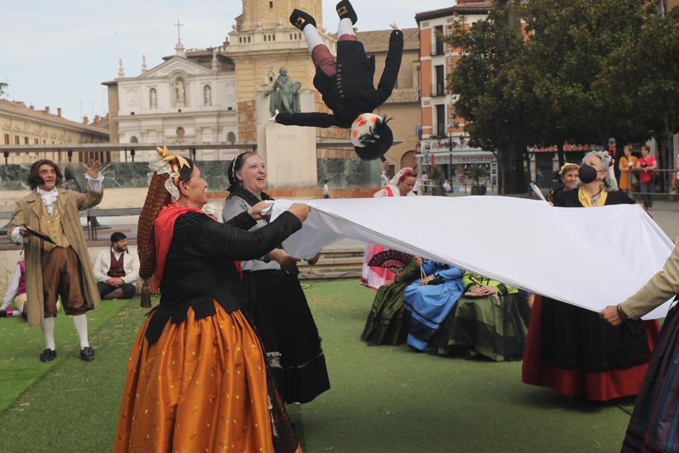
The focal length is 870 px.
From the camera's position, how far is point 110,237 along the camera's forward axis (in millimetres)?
15344

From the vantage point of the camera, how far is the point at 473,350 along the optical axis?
8275 mm

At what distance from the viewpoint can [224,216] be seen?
5115 millimetres

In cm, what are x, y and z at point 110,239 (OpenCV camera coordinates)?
(-384, 22, 1485)

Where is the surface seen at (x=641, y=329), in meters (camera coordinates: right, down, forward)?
(2.25, 0.77, 6.34)

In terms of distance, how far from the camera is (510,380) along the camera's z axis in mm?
7325

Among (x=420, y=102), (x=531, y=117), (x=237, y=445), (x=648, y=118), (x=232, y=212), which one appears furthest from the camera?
(x=420, y=102)

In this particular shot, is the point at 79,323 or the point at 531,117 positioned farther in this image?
the point at 531,117

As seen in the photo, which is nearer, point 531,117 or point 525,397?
point 525,397

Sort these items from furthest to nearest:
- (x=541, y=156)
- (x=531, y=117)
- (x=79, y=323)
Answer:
1. (x=541, y=156)
2. (x=531, y=117)
3. (x=79, y=323)

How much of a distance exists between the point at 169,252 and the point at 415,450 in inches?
95.4

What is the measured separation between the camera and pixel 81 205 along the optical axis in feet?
28.8

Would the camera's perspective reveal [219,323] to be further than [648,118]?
No

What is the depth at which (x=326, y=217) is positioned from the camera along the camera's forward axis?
185 inches

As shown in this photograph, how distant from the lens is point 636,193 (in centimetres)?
2253

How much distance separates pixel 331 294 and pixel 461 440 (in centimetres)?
738

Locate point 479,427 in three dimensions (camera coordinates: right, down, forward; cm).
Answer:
(99, 141, 604)

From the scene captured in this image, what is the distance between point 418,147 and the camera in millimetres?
71081

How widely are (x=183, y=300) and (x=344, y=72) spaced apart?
2.43 metres

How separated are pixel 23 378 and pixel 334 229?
4562 millimetres

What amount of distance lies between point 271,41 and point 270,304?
68.6 m

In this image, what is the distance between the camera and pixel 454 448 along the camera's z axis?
5.61 metres

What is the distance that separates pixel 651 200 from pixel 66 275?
16828 millimetres
